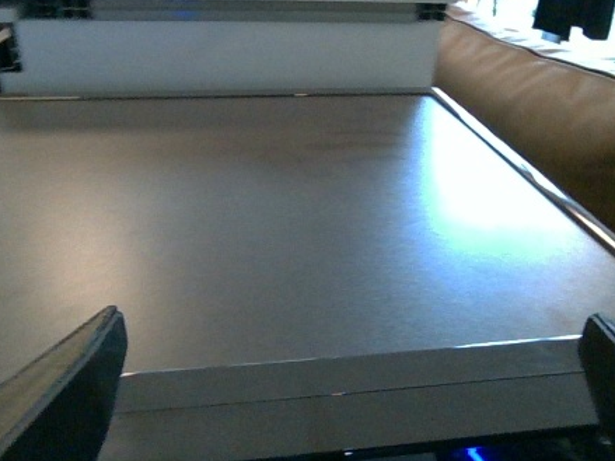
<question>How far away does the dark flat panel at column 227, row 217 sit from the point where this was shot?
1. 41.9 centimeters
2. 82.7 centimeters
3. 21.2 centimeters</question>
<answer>1. 41.9 centimeters</answer>
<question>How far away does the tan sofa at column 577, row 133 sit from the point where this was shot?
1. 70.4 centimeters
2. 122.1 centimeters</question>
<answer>1. 70.4 centimeters</answer>
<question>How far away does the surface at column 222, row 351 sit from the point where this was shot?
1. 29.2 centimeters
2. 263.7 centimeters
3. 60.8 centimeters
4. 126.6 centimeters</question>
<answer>1. 29.2 centimeters</answer>
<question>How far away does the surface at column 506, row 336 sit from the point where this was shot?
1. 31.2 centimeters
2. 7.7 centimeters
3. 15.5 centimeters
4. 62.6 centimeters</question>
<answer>1. 31.2 centimeters</answer>
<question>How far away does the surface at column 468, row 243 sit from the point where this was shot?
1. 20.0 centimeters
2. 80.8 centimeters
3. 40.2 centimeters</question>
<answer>3. 40.2 centimeters</answer>
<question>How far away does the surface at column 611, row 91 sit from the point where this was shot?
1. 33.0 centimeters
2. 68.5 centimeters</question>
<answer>2. 68.5 centimeters</answer>
